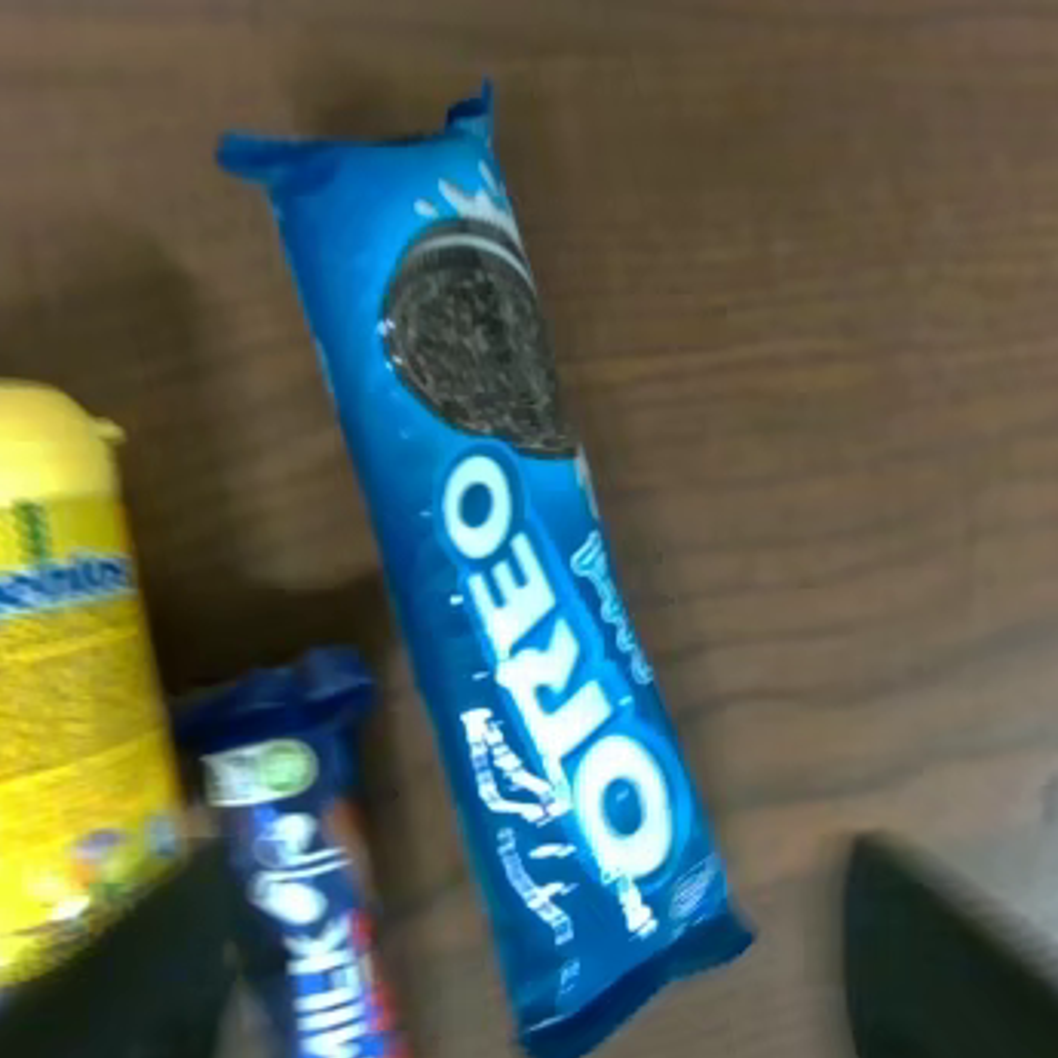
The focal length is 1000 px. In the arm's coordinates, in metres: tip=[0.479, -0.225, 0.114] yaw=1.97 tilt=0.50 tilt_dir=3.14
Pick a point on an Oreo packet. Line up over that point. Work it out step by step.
Oreo packet: at (587, 841)
Spot straight below the gripper: (407, 725)
Offset right in the picture ~ 0.029 m
Offset up in the picture ~ -0.016 m
Picture right, in the arm's axes = (cos(yaw), sin(yaw)) = (cos(1.97), sin(1.97)) = (-0.389, 0.921)
Picture up, in the arm's axes = (-sin(yaw), cos(yaw)) = (-0.921, -0.389)
Move = offset right * picture right + offset up * picture up = 0.029 * (-0.389, 0.921) + (-0.016) * (-0.921, -0.389) = (0.003, 0.033) m
Target = tip + move = (0.479, -0.225) + (0.003, 0.033) = (0.482, -0.192) m
Distance to move = sqrt(0.003**2 + 0.033**2) = 0.033 m
Lined up already (within 0.02 m)? 0.033 >= 0.02, so no
